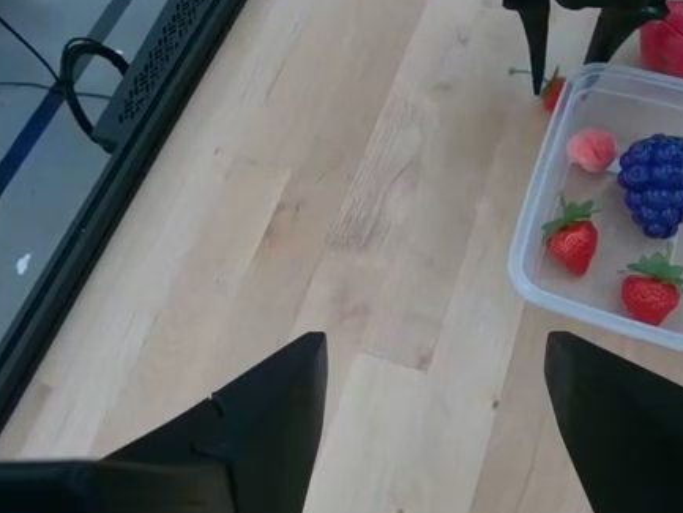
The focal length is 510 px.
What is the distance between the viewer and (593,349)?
0.294ft

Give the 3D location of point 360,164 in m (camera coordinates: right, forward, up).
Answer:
(0.015, 0.386, 0.068)

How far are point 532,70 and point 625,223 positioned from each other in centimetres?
12.5

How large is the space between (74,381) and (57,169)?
1.398m

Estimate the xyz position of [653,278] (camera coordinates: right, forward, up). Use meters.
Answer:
(0.186, 0.286, -0.013)

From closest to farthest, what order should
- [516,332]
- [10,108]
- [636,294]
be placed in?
[636,294] → [516,332] → [10,108]

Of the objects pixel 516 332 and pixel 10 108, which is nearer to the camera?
pixel 516 332

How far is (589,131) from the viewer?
33.6 centimetres

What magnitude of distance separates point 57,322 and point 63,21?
5.978ft

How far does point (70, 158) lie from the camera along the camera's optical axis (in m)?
1.570

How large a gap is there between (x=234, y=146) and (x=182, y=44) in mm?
106

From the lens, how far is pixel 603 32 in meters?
0.316

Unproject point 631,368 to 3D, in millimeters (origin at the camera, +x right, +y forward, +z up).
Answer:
(48, 80, -19)

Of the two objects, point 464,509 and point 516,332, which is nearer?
point 464,509

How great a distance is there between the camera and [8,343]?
362 millimetres

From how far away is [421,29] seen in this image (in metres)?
0.428

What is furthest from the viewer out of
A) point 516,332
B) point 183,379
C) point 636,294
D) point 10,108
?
point 10,108

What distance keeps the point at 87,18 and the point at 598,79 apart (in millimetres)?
1929

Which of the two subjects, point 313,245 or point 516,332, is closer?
point 516,332

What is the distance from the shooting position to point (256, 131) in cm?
41.5

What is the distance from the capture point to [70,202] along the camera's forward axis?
4.938 ft

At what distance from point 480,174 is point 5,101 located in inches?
71.32

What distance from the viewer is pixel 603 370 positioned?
80 millimetres
